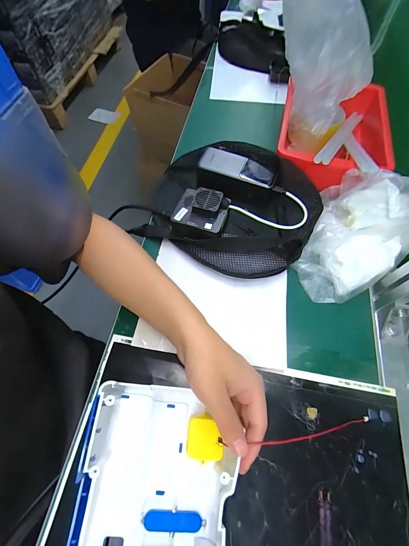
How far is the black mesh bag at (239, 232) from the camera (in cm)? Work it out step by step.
Edges: (163, 175), (308, 239)
Real span ≈ 25.7 cm
Span in the image = √((308 - 163)² + (239 - 175)²) = 158 px
Focal length ≈ 270 px
Depth = focal length × real span / span in the image = 270 × 25.7 / 158 = 43.9 cm
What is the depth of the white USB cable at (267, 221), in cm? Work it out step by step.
Edges: (228, 206), (307, 217)
Real span ≈ 11.9 cm
Span in the image = √((307 - 228)² + (217 - 206)²) = 80 px
Depth = focal length × real span / span in the image = 270 × 11.9 / 80 = 40.2 cm
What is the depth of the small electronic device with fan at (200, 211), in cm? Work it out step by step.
Edges: (178, 202), (226, 217)
Real span ≈ 7.7 cm
Span in the image = √((226 - 178)² + (217 - 202)²) = 50 px
Depth = focal length × real span / span in the image = 270 × 7.7 / 50 = 41.6 cm
